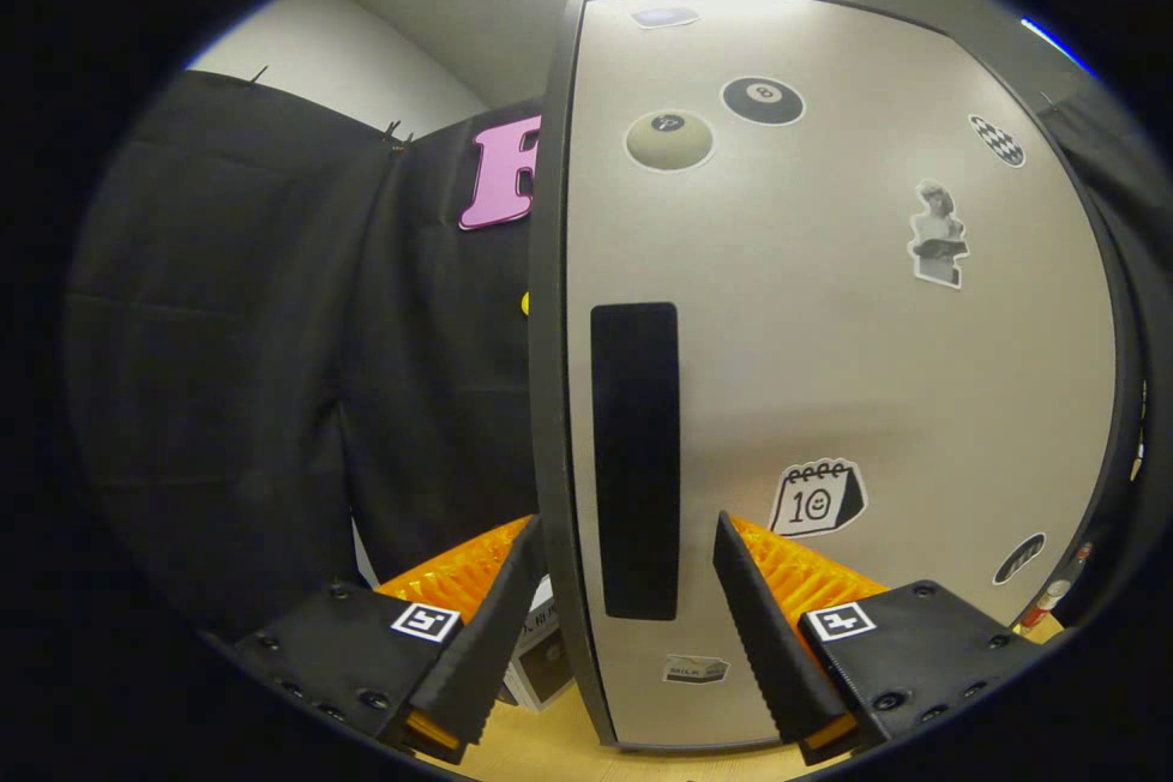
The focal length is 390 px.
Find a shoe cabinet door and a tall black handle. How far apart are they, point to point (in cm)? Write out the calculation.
Shoe cabinet door: at (892, 374), depth ≈ 15.0 cm
Tall black handle: at (635, 458), depth ≈ 16.3 cm
Difference across the image ≈ 12.2 cm
Depth difference = 16.3 - 15.0 = 1.3 cm
Total distance = √(difference across the image² + depth difference²) = √(12.2² + 1.3²) = 12.3 cm
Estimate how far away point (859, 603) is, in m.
0.07
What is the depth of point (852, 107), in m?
0.15
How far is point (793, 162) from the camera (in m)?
0.16
